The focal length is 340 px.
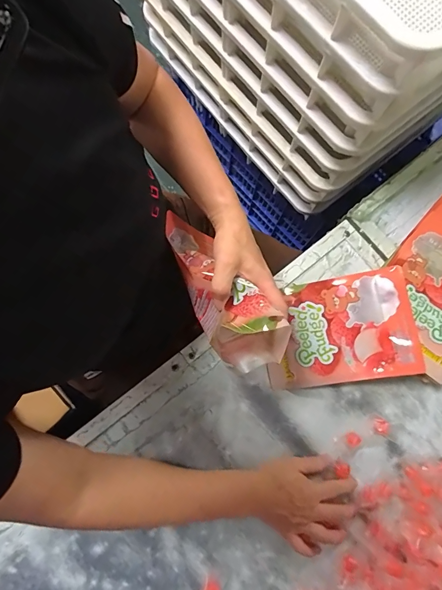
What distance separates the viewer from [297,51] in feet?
1.607

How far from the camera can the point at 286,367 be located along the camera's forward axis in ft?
1.754

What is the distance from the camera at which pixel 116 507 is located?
0.381 metres

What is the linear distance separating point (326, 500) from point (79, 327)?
18.24 inches

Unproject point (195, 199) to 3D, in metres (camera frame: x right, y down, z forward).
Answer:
(-0.033, -0.123, 0.445)

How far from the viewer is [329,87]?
479 millimetres

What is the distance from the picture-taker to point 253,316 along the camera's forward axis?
1.205 feet

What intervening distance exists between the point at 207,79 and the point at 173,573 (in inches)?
35.11

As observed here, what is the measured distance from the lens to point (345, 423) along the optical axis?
1.722 ft

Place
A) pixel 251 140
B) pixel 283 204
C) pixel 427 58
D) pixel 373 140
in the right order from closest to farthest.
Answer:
pixel 427 58
pixel 373 140
pixel 251 140
pixel 283 204

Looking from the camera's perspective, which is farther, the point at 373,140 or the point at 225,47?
the point at 225,47

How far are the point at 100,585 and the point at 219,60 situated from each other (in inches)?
35.26

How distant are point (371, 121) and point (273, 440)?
475mm

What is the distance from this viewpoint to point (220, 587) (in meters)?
0.474

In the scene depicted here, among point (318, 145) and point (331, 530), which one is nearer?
point (331, 530)

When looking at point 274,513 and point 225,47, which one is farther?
point 225,47

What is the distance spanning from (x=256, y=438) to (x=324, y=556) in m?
0.183

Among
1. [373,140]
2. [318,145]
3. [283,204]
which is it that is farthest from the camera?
[283,204]

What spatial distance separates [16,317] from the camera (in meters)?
0.546

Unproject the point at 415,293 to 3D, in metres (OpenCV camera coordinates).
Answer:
(0.299, -0.002, 0.529)

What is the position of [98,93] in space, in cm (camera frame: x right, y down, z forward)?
(-9.5, -15.7, 26.8)

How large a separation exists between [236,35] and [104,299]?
49.4 centimetres

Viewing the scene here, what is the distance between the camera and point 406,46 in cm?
35.4
